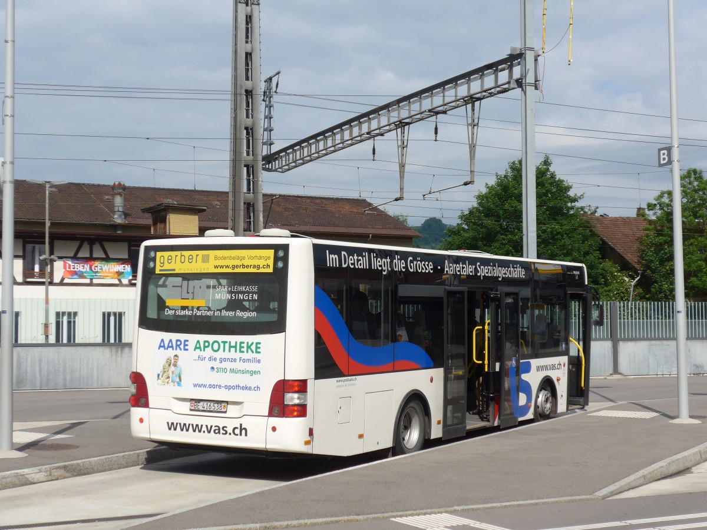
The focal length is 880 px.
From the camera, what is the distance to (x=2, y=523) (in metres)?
7.82

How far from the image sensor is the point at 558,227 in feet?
198

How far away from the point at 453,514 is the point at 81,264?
35877 mm

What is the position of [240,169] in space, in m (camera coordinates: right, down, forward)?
(-3.08, -2.61, 23.95)

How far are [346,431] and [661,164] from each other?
8.07m

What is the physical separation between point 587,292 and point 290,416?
370 inches

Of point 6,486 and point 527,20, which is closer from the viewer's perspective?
point 6,486

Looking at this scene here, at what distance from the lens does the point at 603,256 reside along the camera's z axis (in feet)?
224

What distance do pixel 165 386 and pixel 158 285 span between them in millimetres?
1227

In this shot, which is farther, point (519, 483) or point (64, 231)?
point (64, 231)

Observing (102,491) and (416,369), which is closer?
(102,491)

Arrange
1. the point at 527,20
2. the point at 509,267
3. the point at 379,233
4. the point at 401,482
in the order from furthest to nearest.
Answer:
the point at 379,233 → the point at 527,20 → the point at 509,267 → the point at 401,482

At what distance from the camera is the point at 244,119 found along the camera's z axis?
2422cm

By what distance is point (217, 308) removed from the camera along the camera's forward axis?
33.4ft

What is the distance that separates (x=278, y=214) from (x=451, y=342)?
43.6 meters

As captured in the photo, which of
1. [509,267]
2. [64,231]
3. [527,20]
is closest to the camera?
[509,267]

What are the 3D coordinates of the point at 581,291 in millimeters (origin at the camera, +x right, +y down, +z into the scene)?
(4461, 524, 17141)

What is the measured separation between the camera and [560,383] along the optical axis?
1647cm

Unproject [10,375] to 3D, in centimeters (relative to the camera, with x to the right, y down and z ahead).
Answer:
(-434, 140, 1109)

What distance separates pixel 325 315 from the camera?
9992 millimetres

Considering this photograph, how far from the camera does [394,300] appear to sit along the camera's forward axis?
11.4 m

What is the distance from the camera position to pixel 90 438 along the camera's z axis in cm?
1284

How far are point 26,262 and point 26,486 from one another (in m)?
33.3
